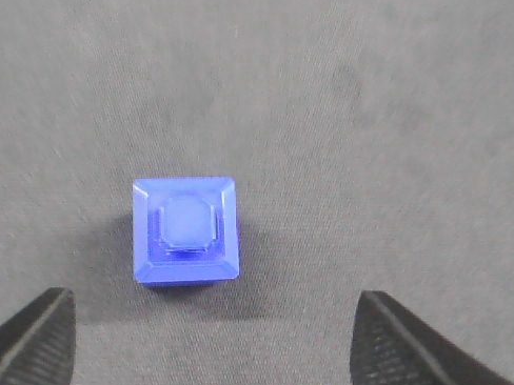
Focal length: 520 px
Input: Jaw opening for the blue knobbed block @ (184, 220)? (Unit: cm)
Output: Close to 4.5 cm.
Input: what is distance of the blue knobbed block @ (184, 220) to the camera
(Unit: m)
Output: Looks like 0.211 m.
